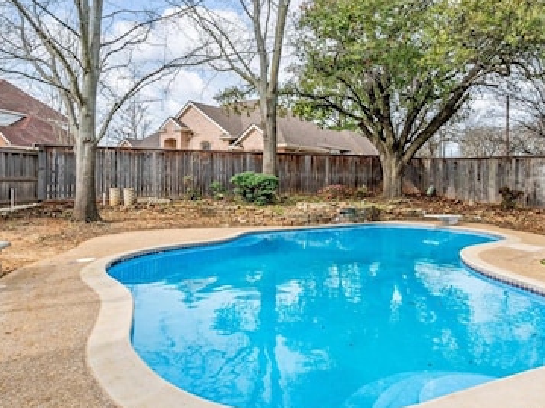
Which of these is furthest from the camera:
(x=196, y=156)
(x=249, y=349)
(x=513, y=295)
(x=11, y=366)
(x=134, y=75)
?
(x=196, y=156)

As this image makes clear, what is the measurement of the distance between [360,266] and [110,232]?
16.8 feet

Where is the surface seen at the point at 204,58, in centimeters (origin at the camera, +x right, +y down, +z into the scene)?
(-159, -347, 1036)

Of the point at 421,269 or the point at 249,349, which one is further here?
the point at 421,269

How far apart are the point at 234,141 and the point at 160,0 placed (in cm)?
1400

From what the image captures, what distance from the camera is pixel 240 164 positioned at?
51.4 feet

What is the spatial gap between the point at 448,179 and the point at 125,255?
1242 centimetres

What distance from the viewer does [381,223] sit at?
1067 cm

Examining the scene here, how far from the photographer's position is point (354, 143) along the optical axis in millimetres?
29693

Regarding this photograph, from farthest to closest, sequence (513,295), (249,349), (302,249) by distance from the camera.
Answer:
(302,249)
(513,295)
(249,349)

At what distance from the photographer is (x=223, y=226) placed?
10213mm

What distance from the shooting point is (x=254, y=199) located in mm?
13117

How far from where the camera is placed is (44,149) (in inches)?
521

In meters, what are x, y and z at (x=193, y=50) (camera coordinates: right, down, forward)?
(-1.80, -3.58, 10.17)

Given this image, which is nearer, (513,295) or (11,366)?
(11,366)

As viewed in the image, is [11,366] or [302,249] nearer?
[11,366]

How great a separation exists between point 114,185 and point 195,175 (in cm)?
254

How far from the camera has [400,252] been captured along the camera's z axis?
849 cm

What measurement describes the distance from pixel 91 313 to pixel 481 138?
997 inches

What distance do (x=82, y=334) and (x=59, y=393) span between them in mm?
996

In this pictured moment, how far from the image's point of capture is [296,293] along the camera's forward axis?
612 cm

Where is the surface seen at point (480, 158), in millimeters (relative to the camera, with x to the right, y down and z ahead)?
(7259, -1598, 14640)

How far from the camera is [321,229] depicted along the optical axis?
33.5 feet
